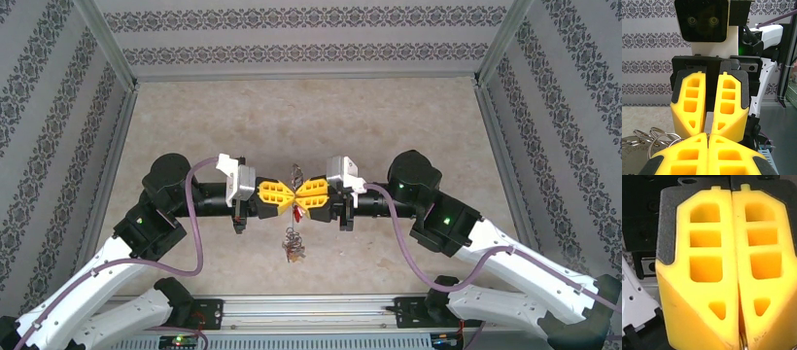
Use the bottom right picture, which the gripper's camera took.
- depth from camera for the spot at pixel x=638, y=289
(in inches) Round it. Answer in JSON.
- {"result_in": 18}
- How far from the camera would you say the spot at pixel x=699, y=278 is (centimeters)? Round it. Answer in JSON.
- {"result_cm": 11}
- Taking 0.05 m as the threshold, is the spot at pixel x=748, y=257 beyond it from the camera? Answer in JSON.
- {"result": true}
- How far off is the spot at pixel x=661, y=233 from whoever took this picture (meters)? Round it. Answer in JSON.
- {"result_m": 0.11}
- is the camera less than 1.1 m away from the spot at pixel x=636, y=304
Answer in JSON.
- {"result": true}
